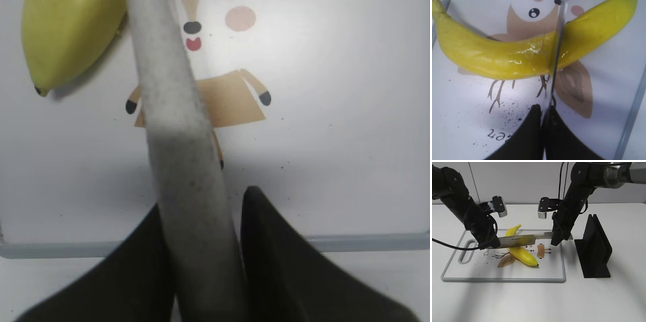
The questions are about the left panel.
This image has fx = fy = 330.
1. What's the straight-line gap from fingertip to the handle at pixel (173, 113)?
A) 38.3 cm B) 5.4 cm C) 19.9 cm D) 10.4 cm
B
